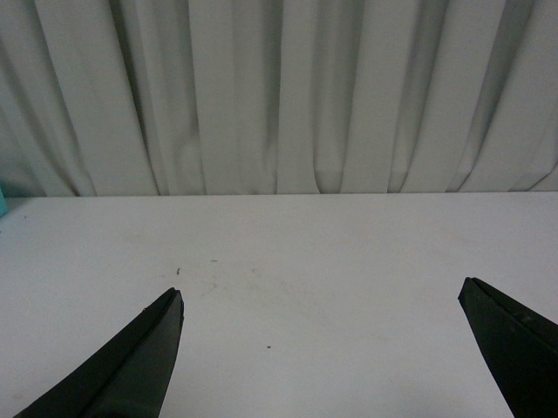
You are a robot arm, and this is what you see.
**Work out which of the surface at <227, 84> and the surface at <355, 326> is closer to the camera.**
The surface at <355, 326>.

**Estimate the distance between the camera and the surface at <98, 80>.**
52.9 cm.

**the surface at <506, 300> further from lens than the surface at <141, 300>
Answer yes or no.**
No.

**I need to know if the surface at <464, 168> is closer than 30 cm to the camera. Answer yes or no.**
No.

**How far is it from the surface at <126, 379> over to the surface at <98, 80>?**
57.3 cm.

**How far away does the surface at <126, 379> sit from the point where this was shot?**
7.1 cm.

